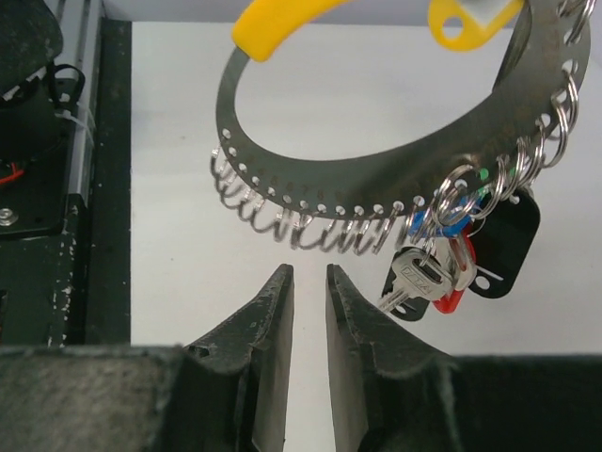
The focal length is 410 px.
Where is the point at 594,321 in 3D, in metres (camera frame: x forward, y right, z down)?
(0.337, 0.253, 0.082)

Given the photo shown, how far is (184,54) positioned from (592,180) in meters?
0.510

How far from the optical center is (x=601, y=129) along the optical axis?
52.1 cm

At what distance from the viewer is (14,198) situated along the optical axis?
0.330 meters

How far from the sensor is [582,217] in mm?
415

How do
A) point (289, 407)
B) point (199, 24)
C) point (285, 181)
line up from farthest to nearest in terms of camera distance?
point (199, 24), point (289, 407), point (285, 181)

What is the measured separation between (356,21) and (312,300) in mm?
517

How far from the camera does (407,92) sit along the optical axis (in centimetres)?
51.5

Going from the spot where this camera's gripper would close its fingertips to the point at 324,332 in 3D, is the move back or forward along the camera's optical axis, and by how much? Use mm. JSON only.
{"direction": "forward", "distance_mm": 153}

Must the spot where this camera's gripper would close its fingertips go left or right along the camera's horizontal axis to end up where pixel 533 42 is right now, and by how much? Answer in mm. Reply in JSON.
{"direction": "right", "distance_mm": 65}

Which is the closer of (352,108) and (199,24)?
(352,108)

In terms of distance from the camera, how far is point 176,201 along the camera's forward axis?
1.183 ft

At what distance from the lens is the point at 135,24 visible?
21.02 inches

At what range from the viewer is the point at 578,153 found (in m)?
0.482

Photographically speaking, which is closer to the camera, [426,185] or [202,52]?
[426,185]

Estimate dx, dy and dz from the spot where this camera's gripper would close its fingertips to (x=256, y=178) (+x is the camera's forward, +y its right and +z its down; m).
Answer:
(0.016, -0.021, -0.037)

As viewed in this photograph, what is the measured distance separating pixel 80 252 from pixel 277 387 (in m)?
0.299

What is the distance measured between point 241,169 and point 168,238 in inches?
7.59

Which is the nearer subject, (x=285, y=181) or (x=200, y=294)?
(x=285, y=181)

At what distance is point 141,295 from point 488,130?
0.869ft

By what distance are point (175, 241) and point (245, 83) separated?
0.236 meters

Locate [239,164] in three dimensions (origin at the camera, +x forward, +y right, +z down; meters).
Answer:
(0.167, -0.025, -0.025)

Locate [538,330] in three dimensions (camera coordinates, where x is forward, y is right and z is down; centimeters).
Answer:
(32.5, 19.6, 8.7)

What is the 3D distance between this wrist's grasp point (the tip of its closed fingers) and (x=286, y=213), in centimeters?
3.0

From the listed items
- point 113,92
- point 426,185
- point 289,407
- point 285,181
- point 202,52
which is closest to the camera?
point 426,185

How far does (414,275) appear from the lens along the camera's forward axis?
0.156 meters

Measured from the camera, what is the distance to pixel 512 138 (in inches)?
4.85
